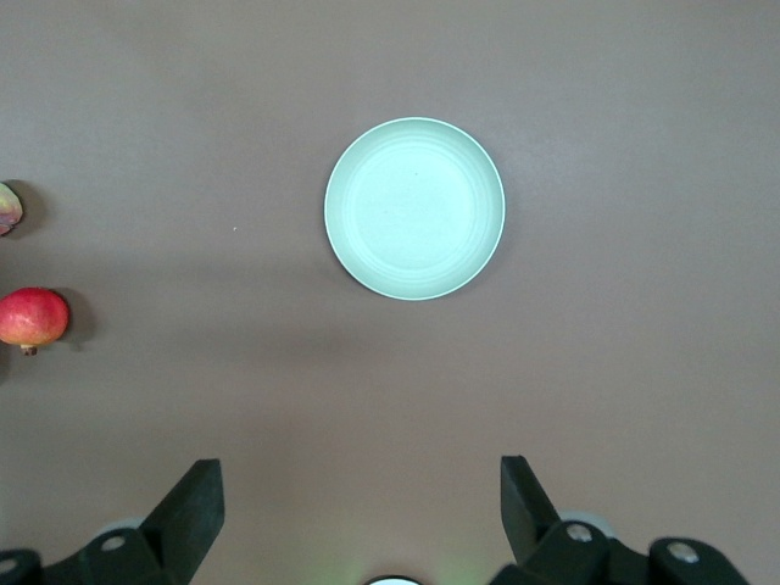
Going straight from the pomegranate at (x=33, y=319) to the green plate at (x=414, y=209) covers 0.504 m.
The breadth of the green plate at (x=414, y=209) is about 0.228 m.
